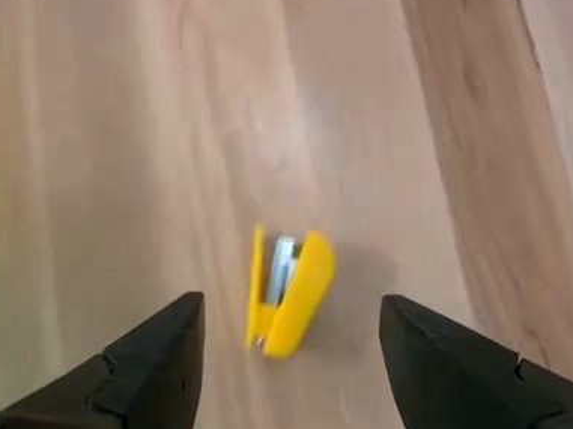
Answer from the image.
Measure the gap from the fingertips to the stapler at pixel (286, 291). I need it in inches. 1.5 inches
